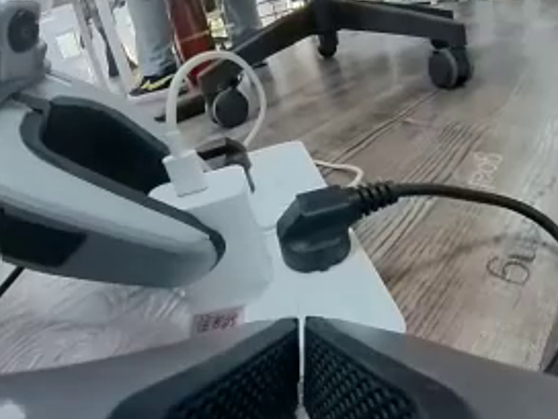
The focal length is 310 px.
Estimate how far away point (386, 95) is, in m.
0.472
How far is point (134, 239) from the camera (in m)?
0.089
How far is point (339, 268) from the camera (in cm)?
14.2
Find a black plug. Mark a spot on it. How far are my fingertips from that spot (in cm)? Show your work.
Where the fingertips would meet: at (287, 312), depth ≈ 10.7 cm
Black plug: at (314, 226), depth ≈ 14.0 cm
Ahead = object depth − fingertip depth = 14.0 − 10.7 = 3.3 cm
Right of the fingertips ≈ 1.1 cm
Down from the fingertips ≈ -2.6 cm
Total distance = √(ahead² + right² + down²) = √(3.3² + 1.1² + (-2.6)²) = 4.3 cm
